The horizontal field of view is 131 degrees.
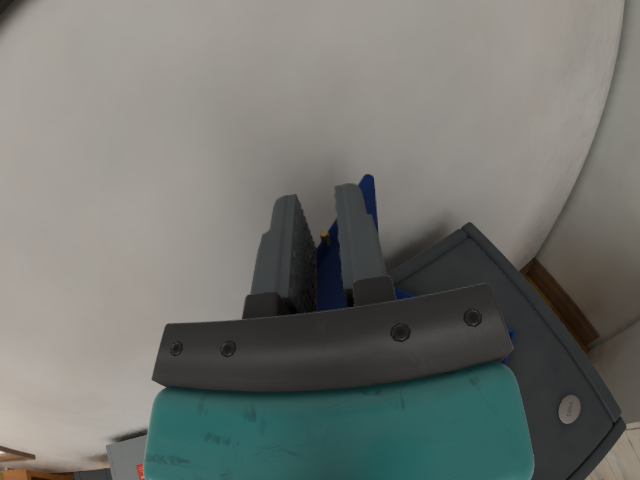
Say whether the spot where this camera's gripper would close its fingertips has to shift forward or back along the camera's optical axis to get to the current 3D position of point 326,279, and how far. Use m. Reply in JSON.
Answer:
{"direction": "forward", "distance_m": 0.032}

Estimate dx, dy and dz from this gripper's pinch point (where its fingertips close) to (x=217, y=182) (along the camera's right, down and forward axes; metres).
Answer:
(-0.086, -0.038, 0.084)

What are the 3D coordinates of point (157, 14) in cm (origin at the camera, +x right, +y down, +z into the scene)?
(-9.9, -13.7, 11.0)

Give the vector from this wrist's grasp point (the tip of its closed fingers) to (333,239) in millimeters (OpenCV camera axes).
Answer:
(5, 9, 24)

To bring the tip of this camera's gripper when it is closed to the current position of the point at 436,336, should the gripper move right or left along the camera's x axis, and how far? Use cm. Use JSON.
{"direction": "right", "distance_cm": 2.4}

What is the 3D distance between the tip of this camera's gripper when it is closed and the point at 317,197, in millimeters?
147

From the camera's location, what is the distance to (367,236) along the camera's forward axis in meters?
0.09

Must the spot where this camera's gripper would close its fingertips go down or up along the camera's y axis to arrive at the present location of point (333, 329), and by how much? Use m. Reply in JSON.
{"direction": "down", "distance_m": 0.030}

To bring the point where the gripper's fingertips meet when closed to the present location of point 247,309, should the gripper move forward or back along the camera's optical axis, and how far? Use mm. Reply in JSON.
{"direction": "back", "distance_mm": 51}

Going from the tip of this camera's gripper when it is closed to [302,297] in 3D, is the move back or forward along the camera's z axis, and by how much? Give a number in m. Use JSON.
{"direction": "back", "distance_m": 0.035}

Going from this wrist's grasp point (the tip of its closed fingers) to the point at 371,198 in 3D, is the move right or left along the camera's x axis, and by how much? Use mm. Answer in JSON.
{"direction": "right", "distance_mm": 33}

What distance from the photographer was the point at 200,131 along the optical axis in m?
0.18

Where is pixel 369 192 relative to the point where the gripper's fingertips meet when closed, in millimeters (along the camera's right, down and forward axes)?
(30, -22, 48)

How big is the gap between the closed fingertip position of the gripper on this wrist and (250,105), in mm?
116

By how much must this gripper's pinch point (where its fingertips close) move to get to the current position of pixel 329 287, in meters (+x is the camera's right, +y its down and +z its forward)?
(0.004, 0.038, 0.040)

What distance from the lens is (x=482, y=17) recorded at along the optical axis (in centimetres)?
18.9

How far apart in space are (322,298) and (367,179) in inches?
3.16

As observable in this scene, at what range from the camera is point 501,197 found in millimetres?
467

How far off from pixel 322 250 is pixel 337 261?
0.02 m

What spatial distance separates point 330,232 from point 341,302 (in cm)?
6.8
